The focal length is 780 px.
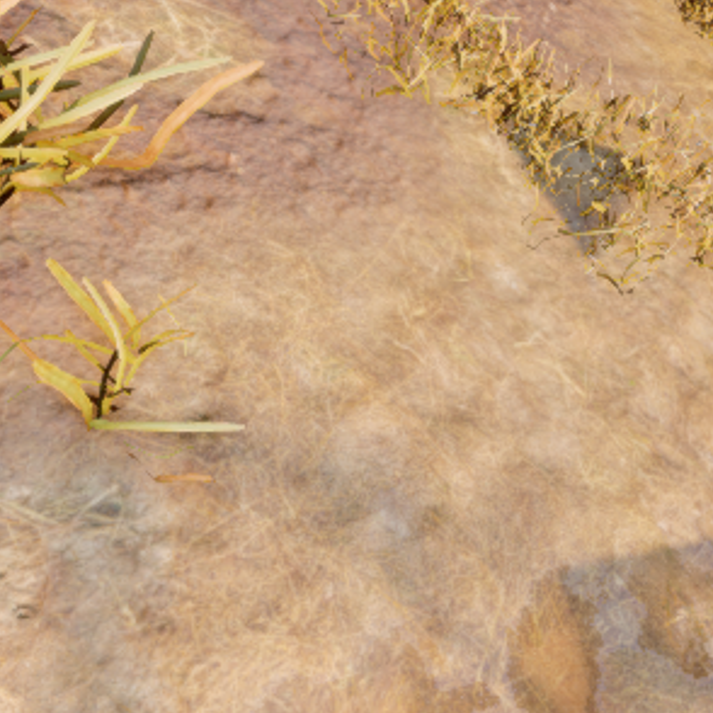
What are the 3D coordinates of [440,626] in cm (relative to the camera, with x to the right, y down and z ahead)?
(40, 124, 350)

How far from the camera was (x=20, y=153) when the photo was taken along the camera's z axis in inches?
144

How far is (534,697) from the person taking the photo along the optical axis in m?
3.45

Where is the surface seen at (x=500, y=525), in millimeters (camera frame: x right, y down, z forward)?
(747, 859, 3854)

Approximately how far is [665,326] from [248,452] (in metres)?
2.96

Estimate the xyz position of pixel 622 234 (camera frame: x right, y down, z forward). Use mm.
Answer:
(1952, -894, 5429)

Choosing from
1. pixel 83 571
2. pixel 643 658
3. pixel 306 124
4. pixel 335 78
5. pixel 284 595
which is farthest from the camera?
pixel 335 78

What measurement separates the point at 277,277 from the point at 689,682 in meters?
2.98

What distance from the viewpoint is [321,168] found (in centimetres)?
484

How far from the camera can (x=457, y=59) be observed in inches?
224

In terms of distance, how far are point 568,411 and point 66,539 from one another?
8.55ft

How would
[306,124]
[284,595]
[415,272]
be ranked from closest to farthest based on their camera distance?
1. [284,595]
2. [415,272]
3. [306,124]

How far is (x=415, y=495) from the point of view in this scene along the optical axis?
382cm

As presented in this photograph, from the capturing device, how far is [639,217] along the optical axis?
17.7 ft

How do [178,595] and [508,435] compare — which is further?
[508,435]

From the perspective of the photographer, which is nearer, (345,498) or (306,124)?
(345,498)

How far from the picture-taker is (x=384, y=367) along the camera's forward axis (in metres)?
4.18

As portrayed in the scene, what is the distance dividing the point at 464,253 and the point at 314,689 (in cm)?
273

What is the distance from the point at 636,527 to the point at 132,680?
2.54m

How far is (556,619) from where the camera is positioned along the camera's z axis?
145 inches

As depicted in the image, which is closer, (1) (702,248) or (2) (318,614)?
(2) (318,614)

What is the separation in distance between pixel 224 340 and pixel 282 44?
2469mm

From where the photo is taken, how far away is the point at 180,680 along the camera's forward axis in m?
3.06
